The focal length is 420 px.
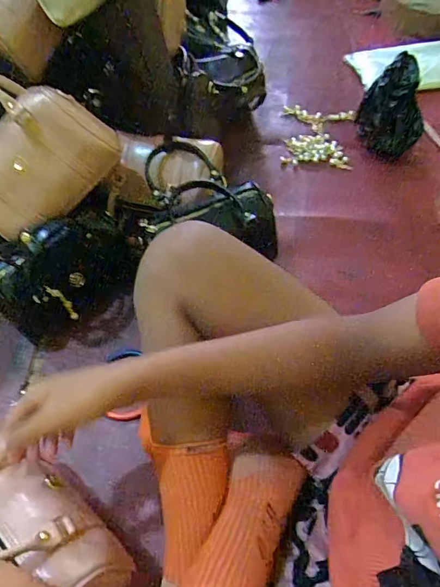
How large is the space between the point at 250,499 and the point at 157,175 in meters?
0.56

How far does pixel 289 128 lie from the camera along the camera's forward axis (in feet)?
3.51

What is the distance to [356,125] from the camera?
1021mm

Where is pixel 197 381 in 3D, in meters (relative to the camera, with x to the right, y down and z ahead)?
(-0.024, 0.095, 0.456)

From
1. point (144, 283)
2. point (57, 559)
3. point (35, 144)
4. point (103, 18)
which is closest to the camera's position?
point (57, 559)

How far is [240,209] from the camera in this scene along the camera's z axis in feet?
2.31

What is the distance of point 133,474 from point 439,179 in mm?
898

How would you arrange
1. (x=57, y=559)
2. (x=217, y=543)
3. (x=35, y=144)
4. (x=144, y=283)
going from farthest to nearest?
(x=35, y=144) → (x=144, y=283) → (x=217, y=543) → (x=57, y=559)

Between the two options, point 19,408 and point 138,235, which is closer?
point 19,408

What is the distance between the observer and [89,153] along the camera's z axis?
609mm

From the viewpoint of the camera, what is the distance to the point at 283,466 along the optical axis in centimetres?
52.5

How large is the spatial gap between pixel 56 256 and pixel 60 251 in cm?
1.0

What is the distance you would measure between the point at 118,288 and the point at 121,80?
1.331ft

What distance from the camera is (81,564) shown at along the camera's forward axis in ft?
1.29

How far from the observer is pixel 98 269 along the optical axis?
70.2 centimetres

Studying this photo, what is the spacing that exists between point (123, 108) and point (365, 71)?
0.70 metres

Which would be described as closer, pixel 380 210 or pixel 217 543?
pixel 217 543

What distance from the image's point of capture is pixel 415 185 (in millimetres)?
970

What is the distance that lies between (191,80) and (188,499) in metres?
0.77

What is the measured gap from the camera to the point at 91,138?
605 millimetres

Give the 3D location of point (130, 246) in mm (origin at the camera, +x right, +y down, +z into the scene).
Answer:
(-147, -76, 693)

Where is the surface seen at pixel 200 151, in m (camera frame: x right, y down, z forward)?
(-0.037, -0.264, 0.786)
